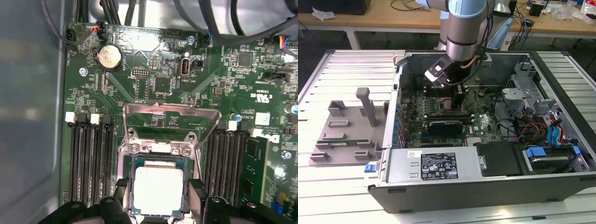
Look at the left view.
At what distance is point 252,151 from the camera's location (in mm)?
156

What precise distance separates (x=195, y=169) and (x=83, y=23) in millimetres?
168

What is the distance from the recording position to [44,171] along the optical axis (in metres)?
0.147

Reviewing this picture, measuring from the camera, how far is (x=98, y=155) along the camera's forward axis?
0.552ft

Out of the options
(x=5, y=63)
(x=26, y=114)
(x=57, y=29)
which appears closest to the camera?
(x=5, y=63)

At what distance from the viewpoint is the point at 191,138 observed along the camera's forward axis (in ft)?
0.567

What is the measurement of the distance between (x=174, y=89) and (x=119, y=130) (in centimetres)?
6.3

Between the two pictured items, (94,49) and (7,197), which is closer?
(7,197)

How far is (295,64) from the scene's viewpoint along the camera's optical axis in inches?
6.74

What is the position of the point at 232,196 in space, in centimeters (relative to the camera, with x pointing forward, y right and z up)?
(17.3, 7.9, -7.8)

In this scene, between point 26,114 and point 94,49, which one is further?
point 94,49

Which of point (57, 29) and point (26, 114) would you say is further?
point (57, 29)

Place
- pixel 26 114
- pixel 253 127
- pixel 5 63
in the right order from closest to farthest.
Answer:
pixel 5 63, pixel 26 114, pixel 253 127

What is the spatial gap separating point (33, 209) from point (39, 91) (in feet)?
0.287

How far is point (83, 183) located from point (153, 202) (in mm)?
67

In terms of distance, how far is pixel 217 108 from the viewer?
0.173 m

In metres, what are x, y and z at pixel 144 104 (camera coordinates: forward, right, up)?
(0.171, -0.004, 0.009)

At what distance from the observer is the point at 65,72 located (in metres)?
0.167

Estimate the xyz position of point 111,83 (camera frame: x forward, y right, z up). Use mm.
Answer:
(168, -34, 28)

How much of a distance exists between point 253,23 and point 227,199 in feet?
0.571

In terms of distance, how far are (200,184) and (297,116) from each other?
0.121m

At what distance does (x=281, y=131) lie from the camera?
0.572 ft

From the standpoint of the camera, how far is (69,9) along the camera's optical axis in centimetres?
16.7
